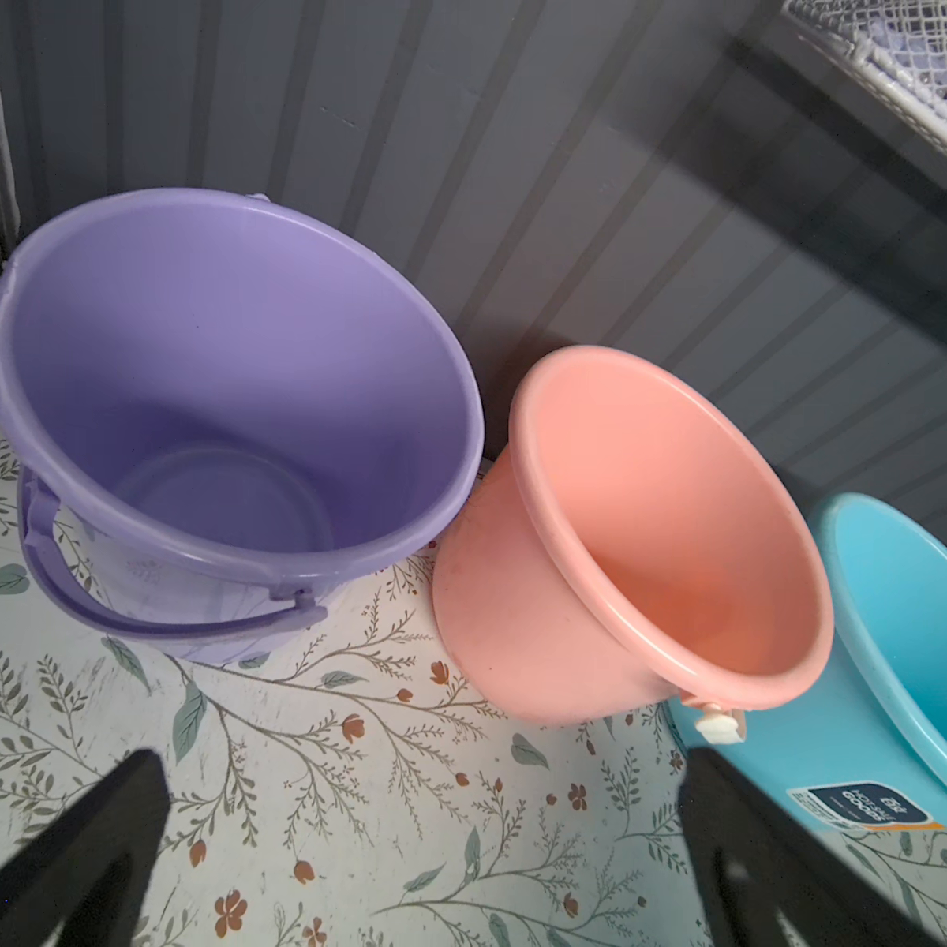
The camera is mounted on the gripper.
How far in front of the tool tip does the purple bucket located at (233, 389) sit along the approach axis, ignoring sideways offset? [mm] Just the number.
282
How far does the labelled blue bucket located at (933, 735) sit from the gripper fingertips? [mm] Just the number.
338
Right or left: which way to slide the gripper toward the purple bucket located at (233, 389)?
left
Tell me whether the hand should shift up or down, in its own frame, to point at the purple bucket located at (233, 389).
down
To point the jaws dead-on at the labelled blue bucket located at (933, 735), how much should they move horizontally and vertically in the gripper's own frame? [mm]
271 to the right; 154 down
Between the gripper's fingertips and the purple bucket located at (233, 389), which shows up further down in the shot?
the gripper's fingertips
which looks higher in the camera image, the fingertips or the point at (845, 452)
the point at (845, 452)
